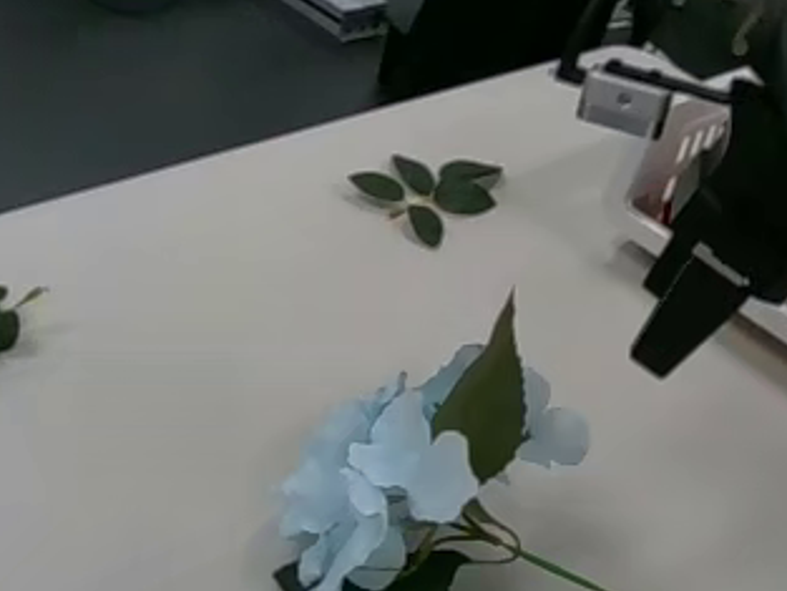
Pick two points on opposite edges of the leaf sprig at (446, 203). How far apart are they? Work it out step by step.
Actual size ≈ 10.5 cm
Opposite edges: (367, 200), (492, 205)
Size in the image = √((492 - 367)² + (205 - 200)²) = 125 px
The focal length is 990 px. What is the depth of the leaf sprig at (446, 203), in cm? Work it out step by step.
Distance = focal length · actual size / size in the image = 990 · 10.5 / 125 = 83.2 cm
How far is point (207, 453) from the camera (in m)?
0.530
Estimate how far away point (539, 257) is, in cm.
77.8
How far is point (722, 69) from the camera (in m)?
3.418
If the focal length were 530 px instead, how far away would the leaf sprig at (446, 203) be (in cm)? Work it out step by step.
Distance = focal length · actual size / size in the image = 530 · 10.5 / 125 = 44.5 cm
